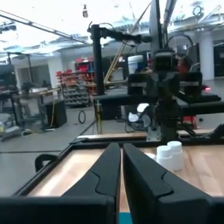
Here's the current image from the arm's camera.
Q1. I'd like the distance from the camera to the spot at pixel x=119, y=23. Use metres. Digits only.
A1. 4.555

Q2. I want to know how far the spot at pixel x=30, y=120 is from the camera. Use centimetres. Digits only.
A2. 428.7

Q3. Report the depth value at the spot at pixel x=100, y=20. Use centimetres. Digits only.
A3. 458.6

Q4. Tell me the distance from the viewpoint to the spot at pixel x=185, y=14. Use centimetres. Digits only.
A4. 416.9

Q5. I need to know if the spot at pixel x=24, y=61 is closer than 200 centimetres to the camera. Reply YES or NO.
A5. NO.

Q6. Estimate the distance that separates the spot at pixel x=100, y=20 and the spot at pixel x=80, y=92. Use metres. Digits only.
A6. 1.595

